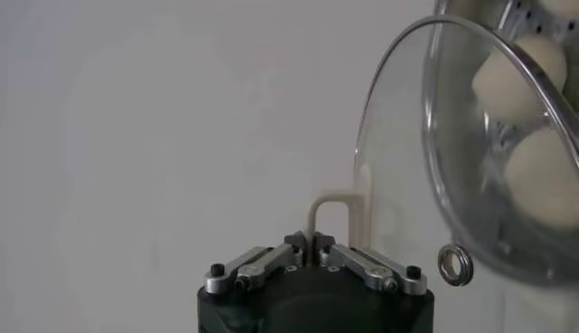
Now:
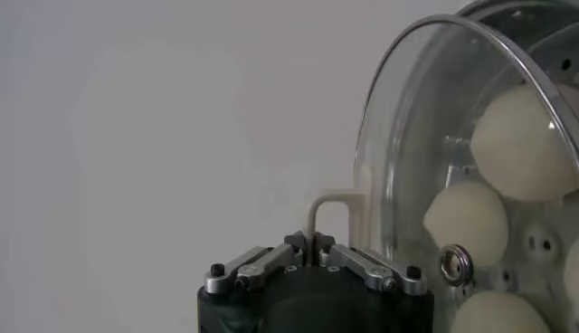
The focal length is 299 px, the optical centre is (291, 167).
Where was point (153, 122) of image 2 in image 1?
[183, 46]
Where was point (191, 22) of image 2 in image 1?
out of view
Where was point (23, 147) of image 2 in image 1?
[58, 76]
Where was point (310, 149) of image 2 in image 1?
[339, 68]
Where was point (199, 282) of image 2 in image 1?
[232, 203]
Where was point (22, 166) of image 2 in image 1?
[58, 96]
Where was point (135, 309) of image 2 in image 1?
[171, 230]
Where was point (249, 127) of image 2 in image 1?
[278, 46]
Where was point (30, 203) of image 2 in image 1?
[68, 131]
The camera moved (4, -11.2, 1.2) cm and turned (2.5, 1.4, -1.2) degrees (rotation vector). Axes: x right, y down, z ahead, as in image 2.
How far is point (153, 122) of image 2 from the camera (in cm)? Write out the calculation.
Same point in image 1: (183, 46)
Lens distortion: small
With the camera's turn undone = (183, 46) rotated by (-2.5, -1.4, 1.2) degrees = (179, 58)
Disparity in y = 58 - 122 = -64 px
Pixels from centre = 58 - 167 = -109 px
Depth = (focal length × move down - pixels from centre × move ahead) / disparity = (299 × (-11.2) - (-109) × 1.2) / (-64) = (-3348.8 - (-130.8)) / (-64) = -3218 / (-64) = 50.3 cm
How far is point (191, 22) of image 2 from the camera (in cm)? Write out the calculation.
Same point in image 1: out of view, so can't triangulate
Depth by eye ≈ 48.0 cm
